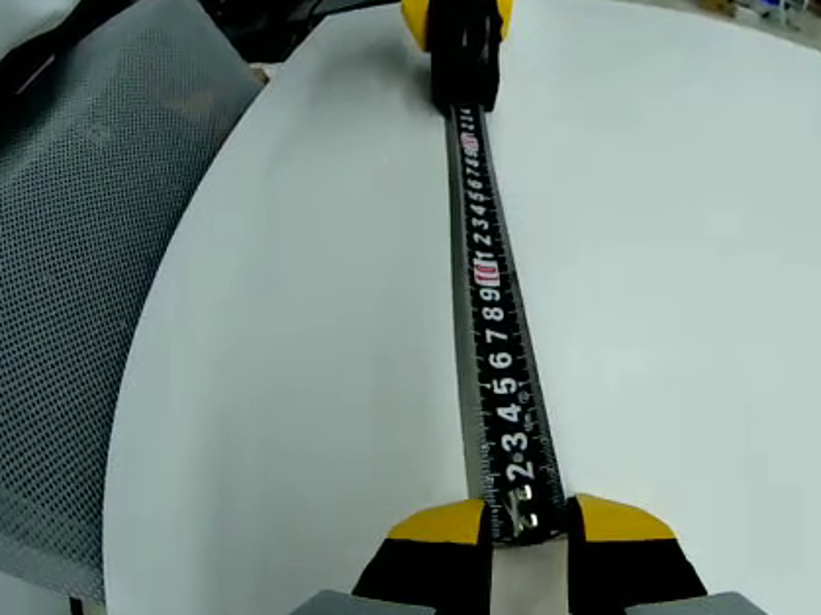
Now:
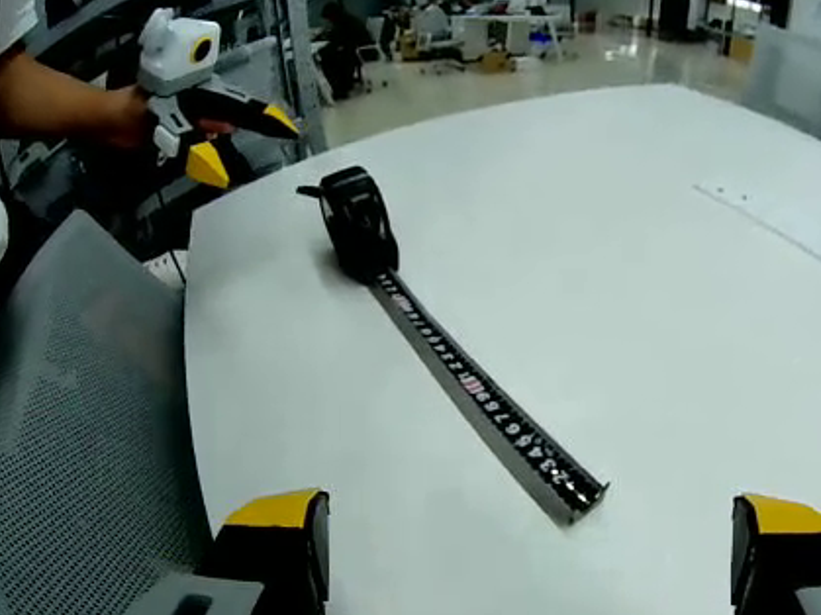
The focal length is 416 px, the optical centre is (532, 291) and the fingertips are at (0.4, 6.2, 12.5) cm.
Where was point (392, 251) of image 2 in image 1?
[491, 86]
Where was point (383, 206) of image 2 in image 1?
[497, 29]
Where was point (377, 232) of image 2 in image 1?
[478, 54]
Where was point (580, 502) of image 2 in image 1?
[522, 525]
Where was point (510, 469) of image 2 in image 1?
[463, 419]
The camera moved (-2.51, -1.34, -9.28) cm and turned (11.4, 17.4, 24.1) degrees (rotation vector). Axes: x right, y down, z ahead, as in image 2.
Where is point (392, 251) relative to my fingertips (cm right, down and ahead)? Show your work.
Same point in image 1: (491, 86)
Lens distortion: large, but it has little effect on this depth
Corrected for the turn = (491, 86) rotated by (-11.4, -17.4, -24.1) degrees = (297, 225)
Shift in x = 297 - 392 = -95 px
Pixels from centre = 297 - 532 = -235 px
Depth = (focal length * move right - pixels from centre * move ahead) / shift = (416 * (-2.51) - (-235) * (-9.28)) / (-95) = (-1044.16 - 2180.8) / (-95) = -3224.96 / (-95) = 33.9 cm
Right of the camera ~ -11.9 cm
Down from the camera ~ -3.4 cm
Offset = (right, down, depth) - fingertips = (-11.9, -3.4, 33.9) - (0.4, 6.2, 12.5) = (-12.3, -9.6, 21.4) cm
Is that point where the fingertips would close? no
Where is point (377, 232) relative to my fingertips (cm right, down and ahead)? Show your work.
Same point in image 1: (478, 54)
Lens distortion: large, but it has little effect on this depth
Corrected for the turn = (478, 54) rotated by (-11.4, -17.4, -24.1) degrees = (271, 200)
Shift in x = 271 - 377 = -106 px
Pixels from centre = 271 - 532 = -261 px
Depth = (focal length * move right - pixels from centre * move ahead) / shift = (416 * (-2.51) - (-261) * (-9.28)) / (-106) = (-1044.16 - 2422.08) / (-106) = -3466.24 / (-106) = 32.7 cm
Right of the camera ~ -12.9 cm
Down from the camera ~ -5.0 cm
Offset = (right, down, depth) - fingertips = (-12.9, -5.0, 32.7) - (0.4, 6.2, 12.5) = (-13.3, -11.2, 20.2) cm
Is that point where the fingertips would close? no
